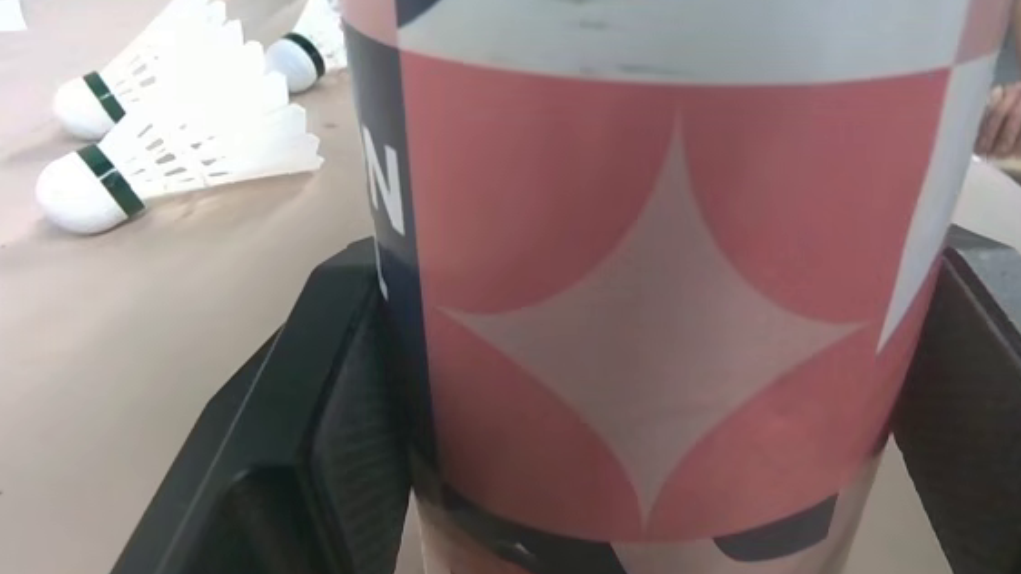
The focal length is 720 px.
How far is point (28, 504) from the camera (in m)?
0.126
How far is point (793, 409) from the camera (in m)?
0.058
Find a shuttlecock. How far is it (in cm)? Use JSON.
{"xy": [93, 102], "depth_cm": 28.1}
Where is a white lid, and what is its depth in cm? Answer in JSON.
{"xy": [77, 202], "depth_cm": 21.7}
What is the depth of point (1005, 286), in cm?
6.6
